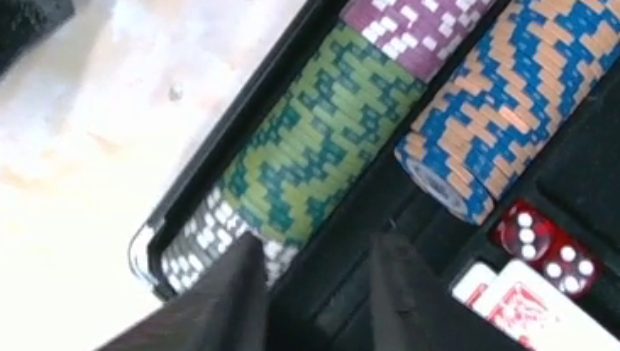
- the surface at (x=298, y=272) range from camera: 27.9 cm.
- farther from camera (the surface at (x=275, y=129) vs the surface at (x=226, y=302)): The surface at (x=275, y=129).
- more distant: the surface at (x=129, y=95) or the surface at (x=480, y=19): The surface at (x=129, y=95).
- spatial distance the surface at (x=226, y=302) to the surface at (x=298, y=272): 16.9 cm.
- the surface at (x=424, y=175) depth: 25.0 cm.
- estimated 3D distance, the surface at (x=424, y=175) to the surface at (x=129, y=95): 13.7 cm.
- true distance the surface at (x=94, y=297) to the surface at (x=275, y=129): 12.8 cm.
